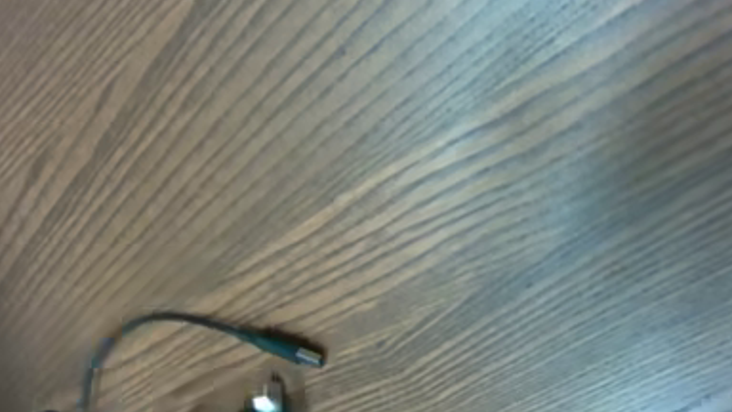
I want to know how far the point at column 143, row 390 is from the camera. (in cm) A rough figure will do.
I'd estimate 39 cm.
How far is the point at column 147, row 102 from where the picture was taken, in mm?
331 mm.
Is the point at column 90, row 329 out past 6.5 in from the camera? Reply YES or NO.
YES
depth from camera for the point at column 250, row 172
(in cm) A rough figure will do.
About 32 cm from the camera.
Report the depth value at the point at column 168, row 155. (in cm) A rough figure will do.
Estimated at 33 cm.
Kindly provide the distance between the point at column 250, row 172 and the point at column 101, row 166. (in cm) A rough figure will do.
approx 10 cm
